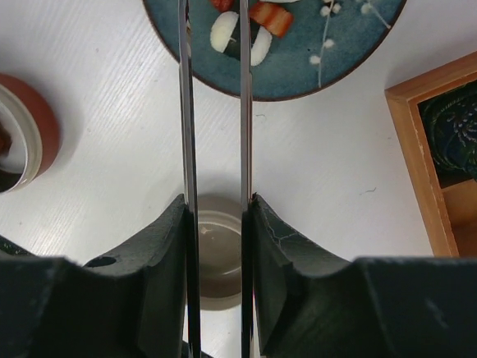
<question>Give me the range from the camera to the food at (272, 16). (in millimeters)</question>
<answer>252 mm or so.</answer>
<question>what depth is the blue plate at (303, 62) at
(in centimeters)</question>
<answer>Somewhere near 27.3 cm.</answer>
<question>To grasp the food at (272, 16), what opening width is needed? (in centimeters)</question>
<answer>It's about 1.9 cm across.</answer>
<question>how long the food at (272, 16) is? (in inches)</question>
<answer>I'd put the food at (272, 16) at 1.3 in.</answer>
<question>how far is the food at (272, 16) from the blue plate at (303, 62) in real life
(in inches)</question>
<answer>I'd say 1.9 in.</answer>
